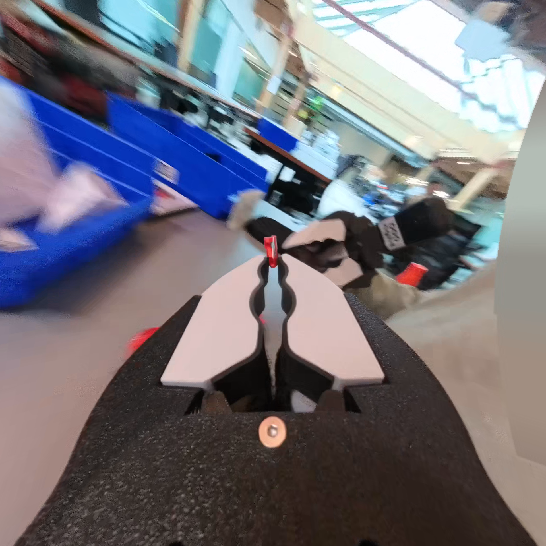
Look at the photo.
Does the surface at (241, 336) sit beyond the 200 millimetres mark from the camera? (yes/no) No.
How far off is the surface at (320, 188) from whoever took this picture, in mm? I'd estimate 1901 millimetres.
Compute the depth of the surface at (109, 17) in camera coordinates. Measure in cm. That's 376.5 centimetres.
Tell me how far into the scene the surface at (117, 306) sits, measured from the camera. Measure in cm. Somewhere near 22.7 centimetres.
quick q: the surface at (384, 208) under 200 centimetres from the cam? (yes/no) No.
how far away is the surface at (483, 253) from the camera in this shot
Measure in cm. Roughly 269.4 centimetres from the viewpoint.
